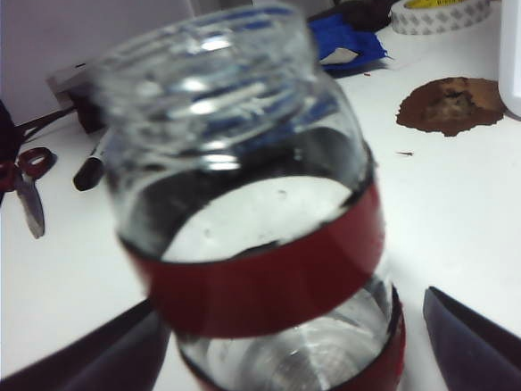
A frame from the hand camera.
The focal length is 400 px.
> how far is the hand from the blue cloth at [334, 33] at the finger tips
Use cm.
About 37.2 centimeters.
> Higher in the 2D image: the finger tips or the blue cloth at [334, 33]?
The blue cloth at [334, 33].
